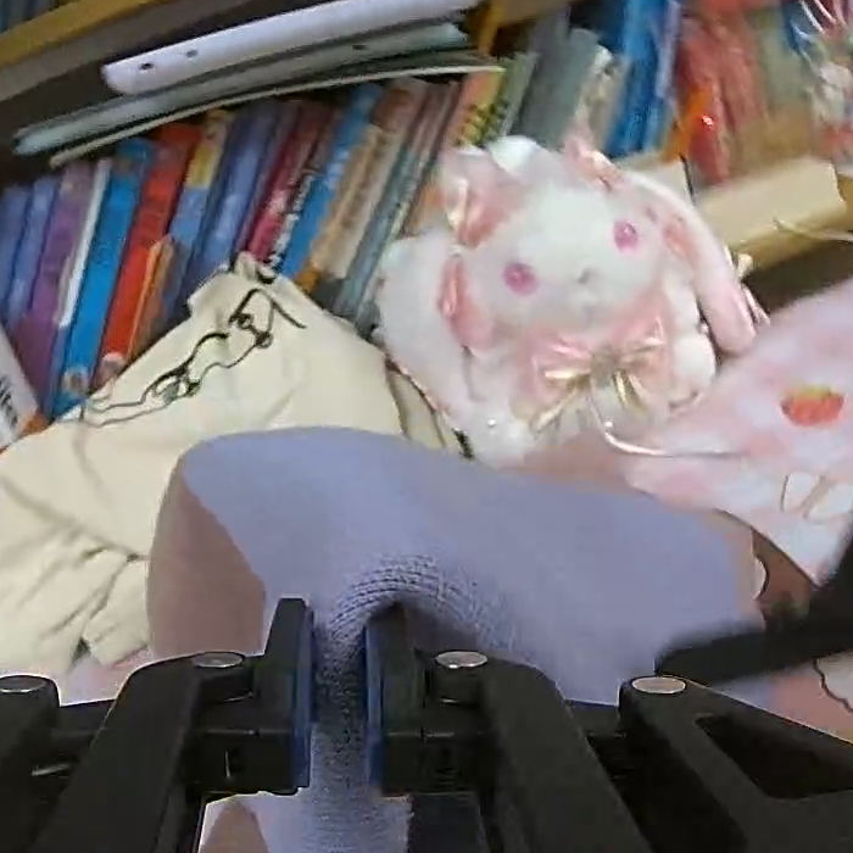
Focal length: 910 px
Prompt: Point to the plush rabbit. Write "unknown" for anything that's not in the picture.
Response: (569,316)

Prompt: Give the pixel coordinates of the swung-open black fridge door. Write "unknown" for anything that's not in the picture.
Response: unknown

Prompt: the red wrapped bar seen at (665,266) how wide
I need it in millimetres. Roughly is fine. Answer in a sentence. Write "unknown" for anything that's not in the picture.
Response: unknown

